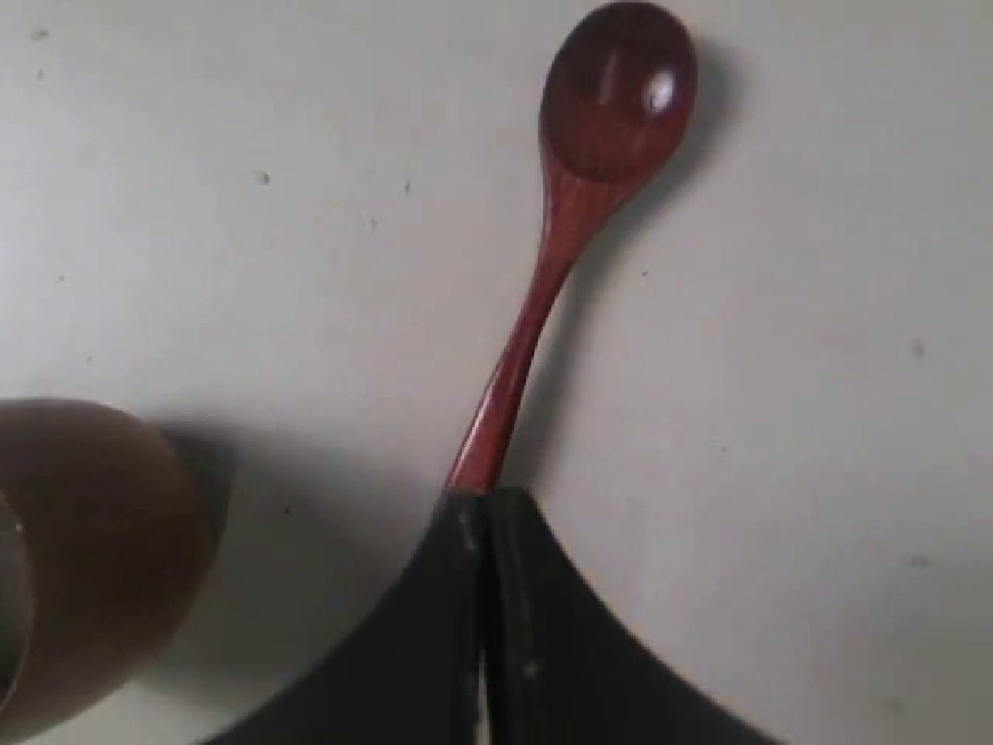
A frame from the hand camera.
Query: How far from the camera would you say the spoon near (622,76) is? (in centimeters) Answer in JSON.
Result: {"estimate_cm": 20}
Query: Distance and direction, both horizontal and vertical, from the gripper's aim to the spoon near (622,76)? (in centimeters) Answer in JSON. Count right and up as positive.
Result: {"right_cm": 4, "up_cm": 7}
